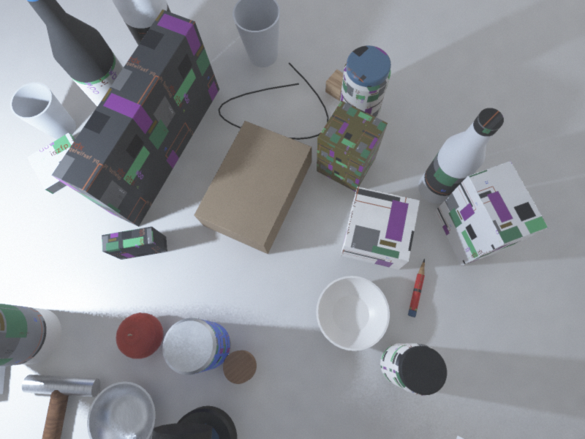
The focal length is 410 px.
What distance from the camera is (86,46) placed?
1.928ft

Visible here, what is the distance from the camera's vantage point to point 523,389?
62.1 cm

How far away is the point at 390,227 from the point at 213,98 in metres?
0.418

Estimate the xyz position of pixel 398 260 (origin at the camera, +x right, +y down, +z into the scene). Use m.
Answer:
(0.159, 0.061, 0.618)

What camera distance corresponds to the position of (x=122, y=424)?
628mm

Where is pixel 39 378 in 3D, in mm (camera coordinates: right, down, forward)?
(-391, 245, 634)

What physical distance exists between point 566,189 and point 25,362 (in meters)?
0.920

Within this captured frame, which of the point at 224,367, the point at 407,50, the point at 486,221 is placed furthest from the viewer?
the point at 407,50

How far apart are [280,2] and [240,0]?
160mm

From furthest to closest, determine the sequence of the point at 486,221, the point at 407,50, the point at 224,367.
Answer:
the point at 407,50 > the point at 224,367 > the point at 486,221

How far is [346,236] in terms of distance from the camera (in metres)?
0.622

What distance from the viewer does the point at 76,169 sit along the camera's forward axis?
22.12 inches

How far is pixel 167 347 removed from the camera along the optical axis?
55.4cm

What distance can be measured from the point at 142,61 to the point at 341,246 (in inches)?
16.63

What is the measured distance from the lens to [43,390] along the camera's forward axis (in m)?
0.627

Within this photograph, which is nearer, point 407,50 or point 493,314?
point 493,314

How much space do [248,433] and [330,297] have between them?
23.9cm

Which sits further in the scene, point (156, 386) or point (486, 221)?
point (156, 386)

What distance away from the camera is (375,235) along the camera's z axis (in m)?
0.621

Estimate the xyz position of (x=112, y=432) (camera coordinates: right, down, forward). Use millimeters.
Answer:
(-273, 322, 623)

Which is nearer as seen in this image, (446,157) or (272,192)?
(446,157)

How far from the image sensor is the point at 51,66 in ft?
2.713

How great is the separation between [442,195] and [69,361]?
2.168ft
